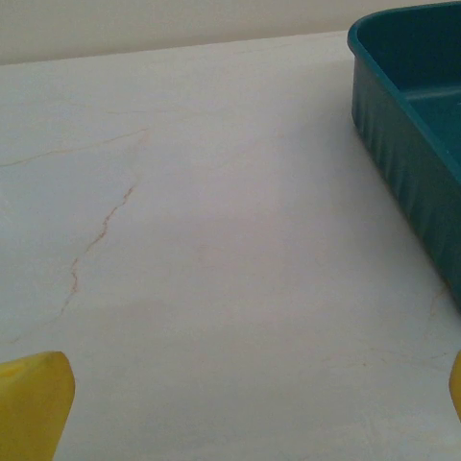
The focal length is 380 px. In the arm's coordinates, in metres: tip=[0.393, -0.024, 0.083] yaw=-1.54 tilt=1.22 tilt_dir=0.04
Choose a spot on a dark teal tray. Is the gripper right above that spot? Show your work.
Dark teal tray: pixel (457, 103)
Going straight down, the gripper lands at: (267, 447)
Gap right in the image ≈ 0.152 m
Gap up in the image ≈ 0.231 m
Image right, in the arm's axes = (cos(yaw), sin(yaw)) = (cos(-1.54), sin(-1.54)) = (0.031, -1.000)
Image up, in the arm's axes = (-sin(yaw), cos(yaw)) = (1.000, 0.031)
Move = gap right × image right + gap up × image up = 0.152 × (0.031, -1.000) + 0.231 × (1.000, 0.031) = (0.236, -0.145) m
Target = tip + move = (0.393, -0.024) + (0.236, -0.145) = (0.629, -0.169) m
Length of the move = √(0.236² + (-0.145)²) = 0.277 m
Lined up (within 0.02 m)? 0.277 ≥ 0.02, so no
